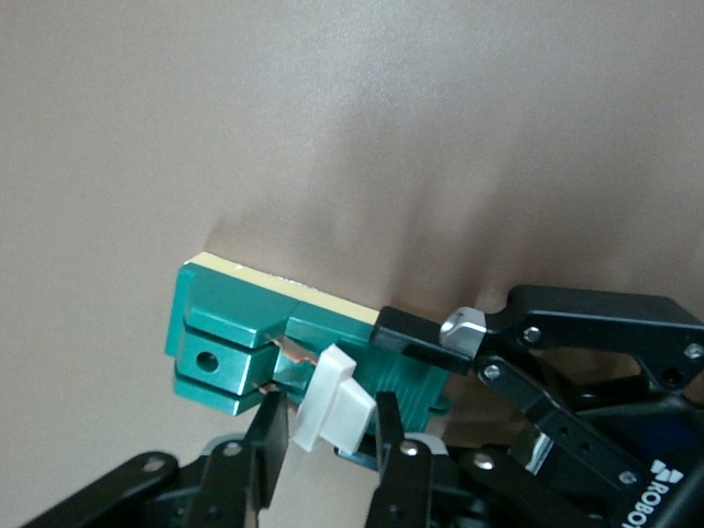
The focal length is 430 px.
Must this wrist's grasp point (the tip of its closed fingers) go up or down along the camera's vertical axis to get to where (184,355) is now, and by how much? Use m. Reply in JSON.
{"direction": "up", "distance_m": 0.026}

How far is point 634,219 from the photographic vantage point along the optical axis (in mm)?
169

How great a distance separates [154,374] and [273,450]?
0.374 feet

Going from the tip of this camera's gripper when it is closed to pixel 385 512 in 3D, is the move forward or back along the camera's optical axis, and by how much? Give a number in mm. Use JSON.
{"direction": "back", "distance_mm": 78}

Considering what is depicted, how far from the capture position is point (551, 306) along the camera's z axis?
13.7 cm

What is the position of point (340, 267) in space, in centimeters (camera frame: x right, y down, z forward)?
(-0.7, 0.1, 19.2)

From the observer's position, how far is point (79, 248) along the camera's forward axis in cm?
20.7

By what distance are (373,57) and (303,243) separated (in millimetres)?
82

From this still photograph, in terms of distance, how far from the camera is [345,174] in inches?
7.07

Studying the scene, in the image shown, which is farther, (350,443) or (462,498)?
(350,443)

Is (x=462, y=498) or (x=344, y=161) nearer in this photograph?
(x=462, y=498)

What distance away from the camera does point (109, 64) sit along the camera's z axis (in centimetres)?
18.0

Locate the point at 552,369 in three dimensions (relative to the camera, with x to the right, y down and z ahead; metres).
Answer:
(0.075, 0.039, 0.161)

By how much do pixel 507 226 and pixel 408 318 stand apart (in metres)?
0.059

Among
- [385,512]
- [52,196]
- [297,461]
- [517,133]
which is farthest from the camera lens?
[297,461]

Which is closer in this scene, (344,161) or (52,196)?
(344,161)

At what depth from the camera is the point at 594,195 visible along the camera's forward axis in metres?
0.169

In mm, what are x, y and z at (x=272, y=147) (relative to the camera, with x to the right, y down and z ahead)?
(-35, -50, 181)

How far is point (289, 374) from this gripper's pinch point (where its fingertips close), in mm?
23

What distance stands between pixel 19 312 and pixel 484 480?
0.243 meters

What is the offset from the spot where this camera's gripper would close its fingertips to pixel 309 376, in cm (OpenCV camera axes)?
(-0.7, -1.6, 0.2)

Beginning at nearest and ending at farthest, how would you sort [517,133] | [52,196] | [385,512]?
[385,512] → [517,133] → [52,196]

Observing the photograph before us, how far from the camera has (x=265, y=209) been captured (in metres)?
0.188

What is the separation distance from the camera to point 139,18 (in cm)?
17.3

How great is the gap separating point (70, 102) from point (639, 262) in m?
0.254

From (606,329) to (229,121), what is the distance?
0.162 meters

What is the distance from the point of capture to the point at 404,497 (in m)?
0.090
